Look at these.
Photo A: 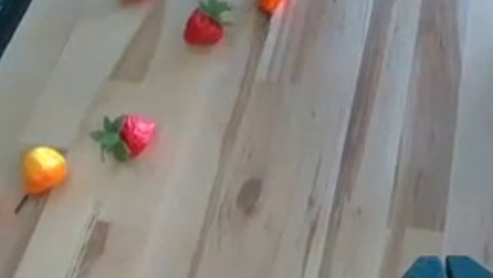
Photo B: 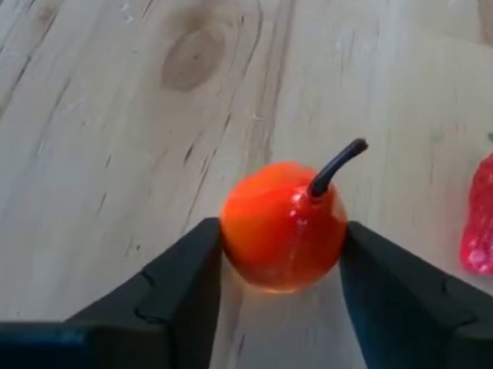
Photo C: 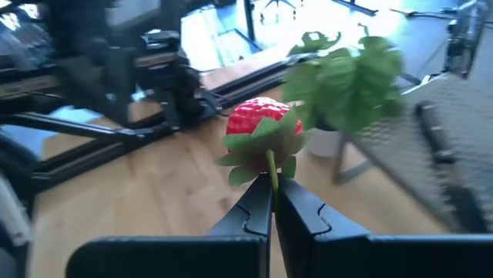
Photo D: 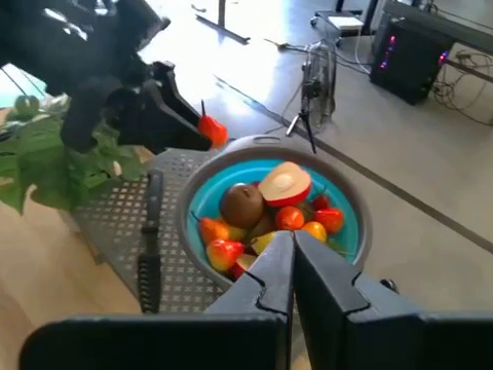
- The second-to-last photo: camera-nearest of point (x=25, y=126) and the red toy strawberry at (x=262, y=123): the red toy strawberry at (x=262, y=123)
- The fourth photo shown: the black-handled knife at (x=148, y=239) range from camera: 393 mm
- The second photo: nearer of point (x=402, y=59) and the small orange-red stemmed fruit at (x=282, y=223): the small orange-red stemmed fruit at (x=282, y=223)
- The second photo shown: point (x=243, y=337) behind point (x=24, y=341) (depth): 70 mm
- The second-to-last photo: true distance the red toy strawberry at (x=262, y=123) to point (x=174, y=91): 475 mm
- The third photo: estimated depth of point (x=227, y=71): 731 mm
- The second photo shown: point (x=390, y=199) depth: 123 mm
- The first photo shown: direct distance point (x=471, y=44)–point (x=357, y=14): 107 mm
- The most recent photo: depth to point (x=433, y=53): 2324 mm
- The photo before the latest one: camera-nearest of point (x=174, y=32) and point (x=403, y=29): point (x=174, y=32)
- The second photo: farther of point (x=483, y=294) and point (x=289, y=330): point (x=289, y=330)
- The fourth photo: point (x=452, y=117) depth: 2467 mm
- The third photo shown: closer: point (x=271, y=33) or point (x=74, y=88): point (x=74, y=88)
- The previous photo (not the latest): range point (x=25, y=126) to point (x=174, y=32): 342 mm
